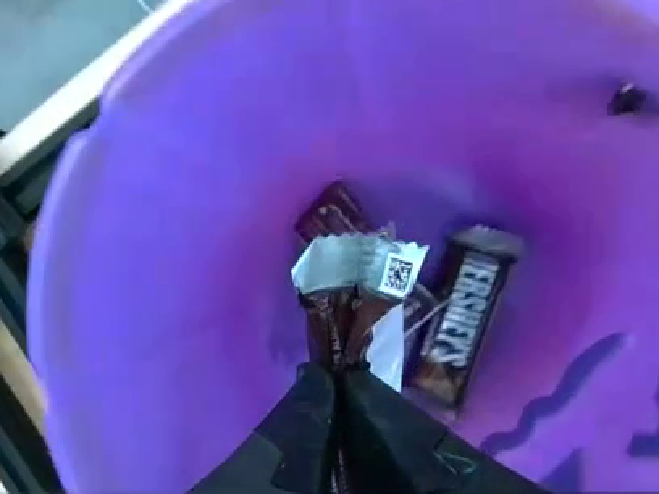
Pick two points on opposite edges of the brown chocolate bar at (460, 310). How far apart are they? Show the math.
Physical size ≈ 7.3 cm
Opposite edges: (429, 390), (492, 230)
Size in pixels = √((492 − 429)² + (390 − 230)²) = 172 px
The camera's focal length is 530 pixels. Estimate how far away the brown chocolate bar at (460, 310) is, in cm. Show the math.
Distance from the camera = focal length × physical size / size in pixels = 530 × 7.3 / 172 = 22.5 cm
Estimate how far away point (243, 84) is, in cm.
13.6
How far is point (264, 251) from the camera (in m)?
0.23
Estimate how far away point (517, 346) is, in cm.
21.8
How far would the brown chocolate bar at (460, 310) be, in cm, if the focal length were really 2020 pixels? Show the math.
Distance from the camera = focal length × physical size / size in pixels = 2020 × 7.3 / 172 = 85.7 cm
